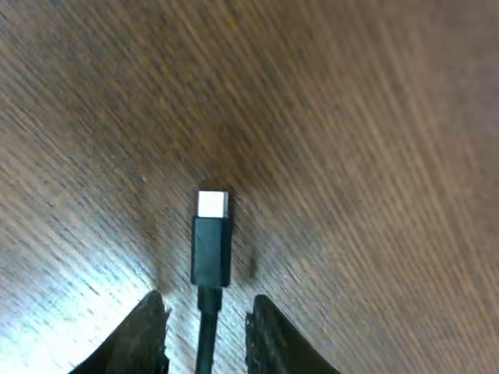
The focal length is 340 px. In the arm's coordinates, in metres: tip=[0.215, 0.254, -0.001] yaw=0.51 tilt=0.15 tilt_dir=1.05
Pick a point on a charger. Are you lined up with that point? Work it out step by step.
Charger: at (211, 234)
Spot straight below the gripper: (209, 309)
Error right in the picture ≈ 0.000 m
Error up in the picture ≈ 0.023 m
Picture right, in the arm's axes = (cos(yaw), sin(yaw)) = (cos(0.51), sin(0.51)) = (0.873, 0.488)
Picture up, in the arm's axes = (-sin(yaw), cos(yaw)) = (-0.488, 0.873)
Move = error right × picture right + error up × picture up = 0.000 × (0.873, 0.488) + 0.023 × (-0.488, 0.873) = (-0.011, 0.020) m
New position = tip + move = (0.215, 0.254) + (-0.011, 0.020) = (0.204, 0.274) m
Distance to move = √((-0.011)² + 0.020²) = 0.023 m
Lined up (within 0.02 m)? 0.023 ≥ 0.02, so no
